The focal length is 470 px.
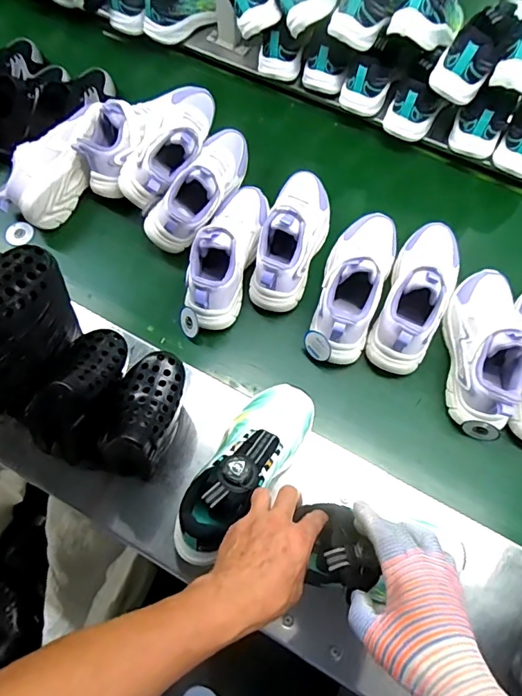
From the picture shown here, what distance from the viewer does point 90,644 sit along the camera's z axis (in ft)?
1.057

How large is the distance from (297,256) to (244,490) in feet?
1.119

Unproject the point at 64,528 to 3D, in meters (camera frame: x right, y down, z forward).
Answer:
(-0.388, 0.355, 0.922)

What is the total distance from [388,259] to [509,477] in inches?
14.11

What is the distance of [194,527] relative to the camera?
0.502m

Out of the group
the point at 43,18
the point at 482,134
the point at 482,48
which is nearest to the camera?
the point at 482,48

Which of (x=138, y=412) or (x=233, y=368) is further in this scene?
(x=233, y=368)

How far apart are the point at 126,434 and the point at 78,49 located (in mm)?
995

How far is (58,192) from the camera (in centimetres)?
75.5

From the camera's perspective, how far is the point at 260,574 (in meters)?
0.407

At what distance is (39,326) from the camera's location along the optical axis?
1.594 ft

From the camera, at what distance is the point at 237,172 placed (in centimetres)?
78.2

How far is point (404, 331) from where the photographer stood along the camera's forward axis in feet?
1.969

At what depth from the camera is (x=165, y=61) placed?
0.979m

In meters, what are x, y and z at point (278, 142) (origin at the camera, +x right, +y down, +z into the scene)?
(0.036, -0.424, 0.967)

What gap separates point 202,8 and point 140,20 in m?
0.122

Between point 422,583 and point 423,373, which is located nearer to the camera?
point 422,583

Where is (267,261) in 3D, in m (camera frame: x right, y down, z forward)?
(0.009, -0.121, 0.651)

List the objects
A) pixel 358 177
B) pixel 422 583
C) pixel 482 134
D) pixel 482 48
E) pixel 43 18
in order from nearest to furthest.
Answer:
pixel 422 583, pixel 482 48, pixel 482 134, pixel 358 177, pixel 43 18

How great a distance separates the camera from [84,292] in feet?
2.455

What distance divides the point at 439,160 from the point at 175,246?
510 mm

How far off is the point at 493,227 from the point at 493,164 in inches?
4.23

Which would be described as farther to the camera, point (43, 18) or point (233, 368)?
point (43, 18)
